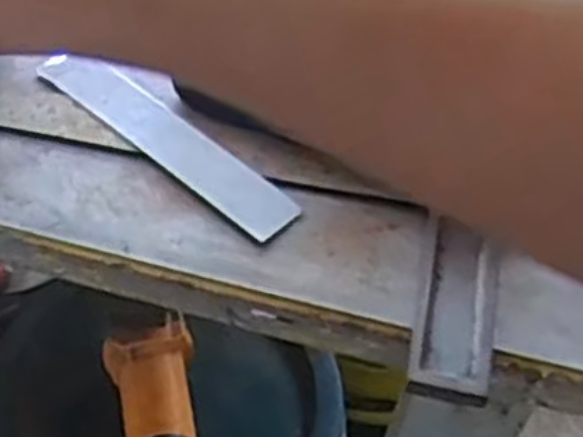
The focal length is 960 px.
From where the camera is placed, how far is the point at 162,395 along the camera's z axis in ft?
2.527

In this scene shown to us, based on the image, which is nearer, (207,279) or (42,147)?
(207,279)

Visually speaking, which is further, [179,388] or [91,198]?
[179,388]

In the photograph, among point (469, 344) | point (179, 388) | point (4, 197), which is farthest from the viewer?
point (179, 388)

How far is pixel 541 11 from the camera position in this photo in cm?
24.0

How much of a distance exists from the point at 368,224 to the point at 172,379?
430mm

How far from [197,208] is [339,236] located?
0.058 m

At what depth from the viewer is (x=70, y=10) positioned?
26.8 cm

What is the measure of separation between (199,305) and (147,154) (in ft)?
0.244

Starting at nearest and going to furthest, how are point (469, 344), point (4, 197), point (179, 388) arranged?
point (469, 344) < point (4, 197) < point (179, 388)

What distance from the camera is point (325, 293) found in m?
0.371

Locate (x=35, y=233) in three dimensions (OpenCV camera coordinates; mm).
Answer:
(-103, 6, 379)

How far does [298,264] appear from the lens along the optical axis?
1.241 feet

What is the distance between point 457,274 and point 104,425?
1.820ft

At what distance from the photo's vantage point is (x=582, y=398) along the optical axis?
0.359 m

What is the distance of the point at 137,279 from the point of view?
0.375 meters

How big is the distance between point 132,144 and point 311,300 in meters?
0.107

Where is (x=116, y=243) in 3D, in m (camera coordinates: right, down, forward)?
(-0.070, 0.010, 0.378)

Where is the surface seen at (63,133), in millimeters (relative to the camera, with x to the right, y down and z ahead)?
(-100, -38, 415)

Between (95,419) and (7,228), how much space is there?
1.673ft

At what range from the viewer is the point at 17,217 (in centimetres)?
38.3

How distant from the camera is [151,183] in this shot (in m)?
0.400
